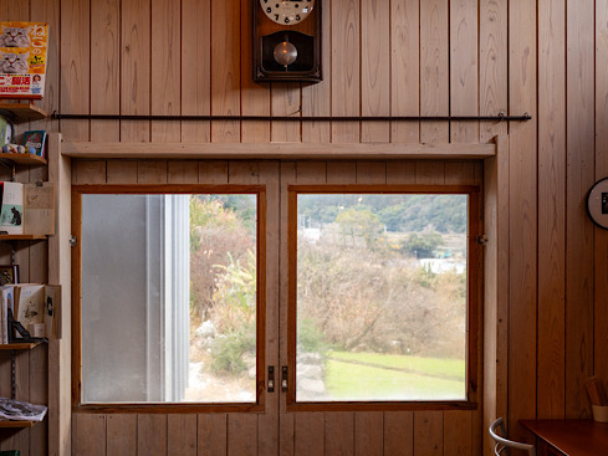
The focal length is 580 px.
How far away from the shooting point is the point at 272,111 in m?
2.60

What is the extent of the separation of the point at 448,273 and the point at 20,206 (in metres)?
1.96

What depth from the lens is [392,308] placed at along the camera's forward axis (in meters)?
2.76

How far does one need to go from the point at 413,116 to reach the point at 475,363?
3.96 ft

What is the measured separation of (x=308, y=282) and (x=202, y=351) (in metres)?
0.60

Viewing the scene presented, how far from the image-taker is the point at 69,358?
8.57 feet

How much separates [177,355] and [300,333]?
0.59 metres

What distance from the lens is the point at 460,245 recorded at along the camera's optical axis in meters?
2.79

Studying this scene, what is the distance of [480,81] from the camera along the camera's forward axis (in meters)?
2.65

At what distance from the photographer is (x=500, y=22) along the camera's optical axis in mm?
2664

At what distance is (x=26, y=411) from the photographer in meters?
2.40

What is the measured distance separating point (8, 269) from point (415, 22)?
2125 mm

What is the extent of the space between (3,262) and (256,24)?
5.06ft

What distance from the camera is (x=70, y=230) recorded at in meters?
2.63

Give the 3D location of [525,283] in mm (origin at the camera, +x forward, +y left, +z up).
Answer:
(2661, -1007, -255)

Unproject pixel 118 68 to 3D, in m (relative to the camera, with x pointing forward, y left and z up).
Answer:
(2.55, 0.83, 0.71)

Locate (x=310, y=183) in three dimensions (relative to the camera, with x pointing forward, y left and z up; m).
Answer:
(2.72, -0.03, 0.21)

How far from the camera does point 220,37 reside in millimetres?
2579
